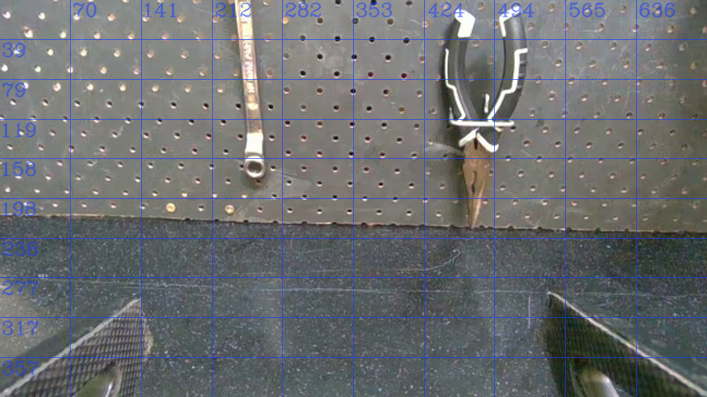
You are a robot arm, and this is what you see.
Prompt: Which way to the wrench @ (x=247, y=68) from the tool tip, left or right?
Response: left

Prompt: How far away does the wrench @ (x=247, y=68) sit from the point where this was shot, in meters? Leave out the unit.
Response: 0.311

